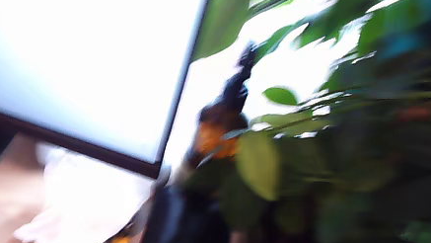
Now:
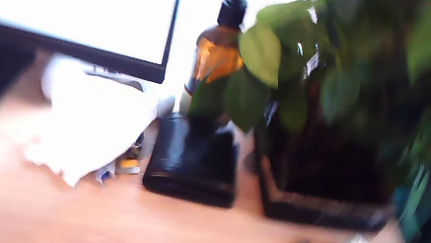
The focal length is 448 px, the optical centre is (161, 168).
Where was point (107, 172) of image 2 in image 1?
out of view
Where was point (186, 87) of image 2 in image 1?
[184, 159]
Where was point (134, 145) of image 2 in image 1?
[127, 225]
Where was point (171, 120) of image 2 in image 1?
[167, 194]
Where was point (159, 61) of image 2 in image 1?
[153, 160]
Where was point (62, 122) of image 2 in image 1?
[53, 200]
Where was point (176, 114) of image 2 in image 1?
[172, 187]
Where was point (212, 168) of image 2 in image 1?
out of view
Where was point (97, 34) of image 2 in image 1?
[91, 129]
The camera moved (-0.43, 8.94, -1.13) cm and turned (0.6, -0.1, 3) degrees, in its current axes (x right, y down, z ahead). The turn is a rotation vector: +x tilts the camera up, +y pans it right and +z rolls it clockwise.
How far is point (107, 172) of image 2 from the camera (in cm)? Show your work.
In image 1: out of view, so can't triangulate
Depth ≈ 45.9 cm
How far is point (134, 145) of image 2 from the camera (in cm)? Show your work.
In image 1: (127, 225)
Lens distortion: small
With the camera's turn undone = (127, 225) rotated by (-0.6, 0.1, -3) degrees = (131, 231)
Shift in y = 231 - 145 = 86 px
Pixels from centre = 231 - 168 = 63 px
Depth = (focal length * move down - pixels from centre * move ahead) / shift = (448 * 8.94 - 63 * (-1.13)) / 86 = (4005.12 - (-71.19)) / 86 = 4076.31 / 86 = 47.4 cm
